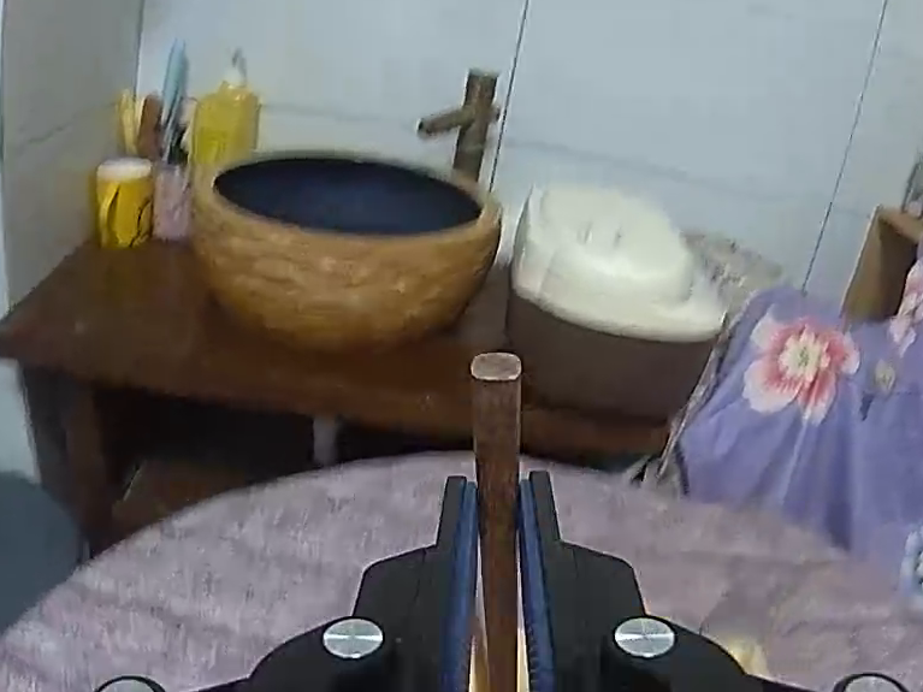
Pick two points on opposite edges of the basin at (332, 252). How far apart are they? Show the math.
Real span ≈ 33.9 cm
Edge pixels: (191, 230), (485, 274)
Span in pixels = sqrt((485 - 191)^2 + (274 - 230)^2) = 297 px
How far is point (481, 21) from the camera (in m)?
1.051
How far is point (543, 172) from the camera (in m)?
1.163
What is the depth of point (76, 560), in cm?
74.6
